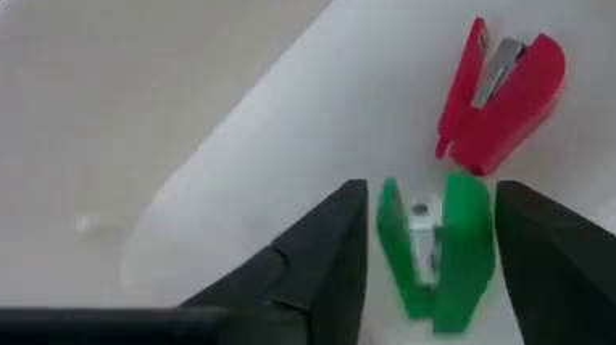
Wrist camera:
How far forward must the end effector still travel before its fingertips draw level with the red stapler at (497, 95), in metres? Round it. 0.04 m.
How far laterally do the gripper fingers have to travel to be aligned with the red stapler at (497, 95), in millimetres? Right 19 mm.
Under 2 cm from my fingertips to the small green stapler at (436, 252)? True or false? True.
